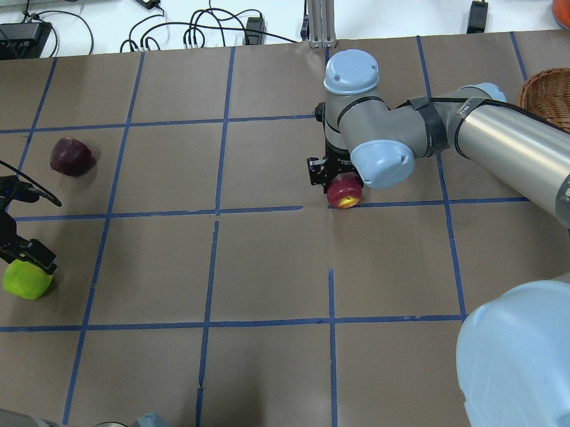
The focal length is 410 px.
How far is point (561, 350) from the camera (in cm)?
20.2
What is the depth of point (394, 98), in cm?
99.0
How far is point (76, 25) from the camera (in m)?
1.282
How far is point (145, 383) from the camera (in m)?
0.755
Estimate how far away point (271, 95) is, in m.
1.021
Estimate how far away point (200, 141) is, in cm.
97.6
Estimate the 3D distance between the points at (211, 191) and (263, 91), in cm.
29.6
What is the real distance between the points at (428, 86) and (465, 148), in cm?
53.0
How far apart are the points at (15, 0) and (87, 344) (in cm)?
117.5
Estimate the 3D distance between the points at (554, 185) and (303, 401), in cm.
55.6
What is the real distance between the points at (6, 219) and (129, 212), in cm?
23.5
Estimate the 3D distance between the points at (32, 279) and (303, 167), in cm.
57.2
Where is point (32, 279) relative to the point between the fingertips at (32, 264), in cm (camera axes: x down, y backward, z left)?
2.3, 2.7, -1.8
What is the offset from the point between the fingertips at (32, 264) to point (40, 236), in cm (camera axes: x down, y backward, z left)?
-5.1, -8.3, 4.2
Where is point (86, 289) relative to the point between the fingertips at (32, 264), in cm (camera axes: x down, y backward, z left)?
5.3, -2.8, -8.8
